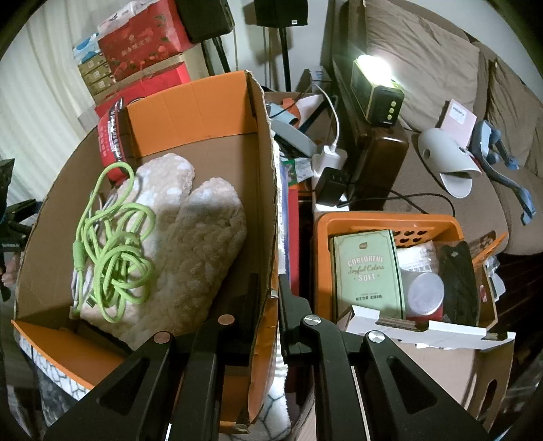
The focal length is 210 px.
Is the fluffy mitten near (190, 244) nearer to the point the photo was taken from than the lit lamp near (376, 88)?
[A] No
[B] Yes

[B] Yes

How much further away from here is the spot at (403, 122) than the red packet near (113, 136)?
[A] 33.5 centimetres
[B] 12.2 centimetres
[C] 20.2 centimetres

[A] 33.5 centimetres

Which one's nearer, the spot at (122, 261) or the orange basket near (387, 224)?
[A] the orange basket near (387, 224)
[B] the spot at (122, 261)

[B] the spot at (122, 261)

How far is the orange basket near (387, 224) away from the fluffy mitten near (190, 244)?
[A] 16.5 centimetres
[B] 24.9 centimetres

[B] 24.9 centimetres

